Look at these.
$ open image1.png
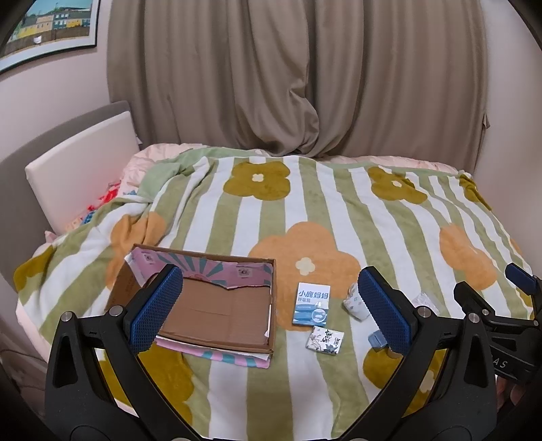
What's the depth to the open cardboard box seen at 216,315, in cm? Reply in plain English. From where the picture was taken, the open cardboard box seen at 216,315 is about 37cm away.
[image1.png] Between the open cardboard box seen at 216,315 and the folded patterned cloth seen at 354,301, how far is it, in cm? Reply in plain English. The folded patterned cloth seen at 354,301 and the open cardboard box seen at 216,315 sit about 28cm from each other.
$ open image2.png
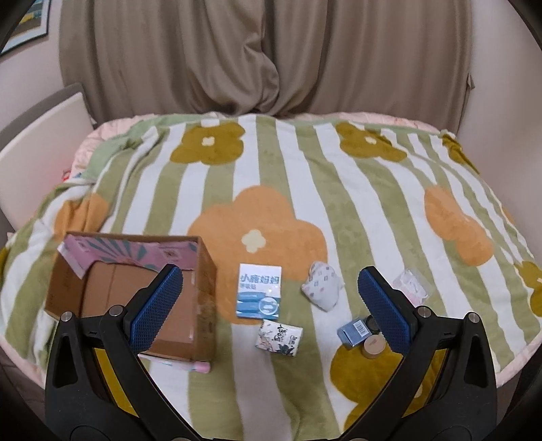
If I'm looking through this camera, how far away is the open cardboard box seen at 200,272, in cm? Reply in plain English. The open cardboard box seen at 200,272 lies at roughly 25cm from the camera.
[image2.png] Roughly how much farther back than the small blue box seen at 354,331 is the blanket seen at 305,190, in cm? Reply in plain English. Along the optical axis, the blanket seen at 305,190 is offset behind the small blue box seen at 354,331 by 24cm.
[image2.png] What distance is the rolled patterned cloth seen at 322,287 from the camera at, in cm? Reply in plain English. The depth of the rolled patterned cloth seen at 322,287 is 29cm.
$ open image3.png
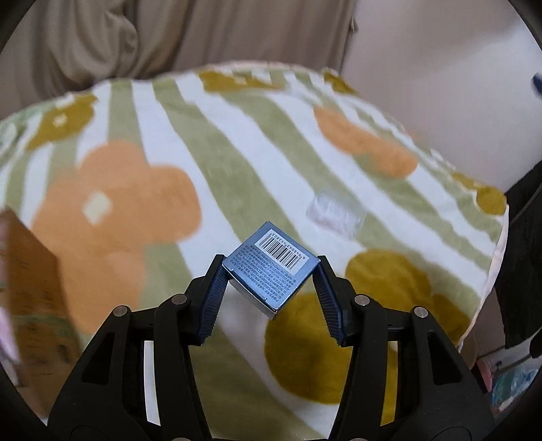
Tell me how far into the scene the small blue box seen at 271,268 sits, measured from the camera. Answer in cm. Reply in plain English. From the lens, the small blue box seen at 271,268 is about 10cm away.
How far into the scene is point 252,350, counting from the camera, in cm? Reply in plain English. Relative to the camera, point 252,350 sits at a depth of 15cm.
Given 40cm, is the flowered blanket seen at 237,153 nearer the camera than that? yes
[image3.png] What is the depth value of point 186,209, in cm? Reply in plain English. From the lens, point 186,209 is about 23cm away.
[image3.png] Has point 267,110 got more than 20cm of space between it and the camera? yes
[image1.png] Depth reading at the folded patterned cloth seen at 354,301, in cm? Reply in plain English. The picture puts the folded patterned cloth seen at 354,301 at a depth of 36cm.
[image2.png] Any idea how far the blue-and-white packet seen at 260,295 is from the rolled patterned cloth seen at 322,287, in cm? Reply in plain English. Between the blue-and-white packet seen at 260,295 and the rolled patterned cloth seen at 322,287, the distance is 10cm.
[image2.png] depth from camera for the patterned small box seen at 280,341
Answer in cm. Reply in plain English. The camera is separated from the patterned small box seen at 280,341 by 25cm.
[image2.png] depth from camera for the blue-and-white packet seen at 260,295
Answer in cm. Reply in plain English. In camera coordinates, the blue-and-white packet seen at 260,295 has a depth of 30cm.
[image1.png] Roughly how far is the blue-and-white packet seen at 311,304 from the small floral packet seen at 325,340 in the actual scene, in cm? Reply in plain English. Between the blue-and-white packet seen at 311,304 and the small floral packet seen at 325,340, the distance is 8cm.
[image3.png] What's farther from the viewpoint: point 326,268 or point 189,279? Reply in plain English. For point 326,268 versus point 189,279, the deeper object is point 189,279.
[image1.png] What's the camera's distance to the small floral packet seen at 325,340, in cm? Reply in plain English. Measured from the camera, the small floral packet seen at 325,340 is 32cm away.
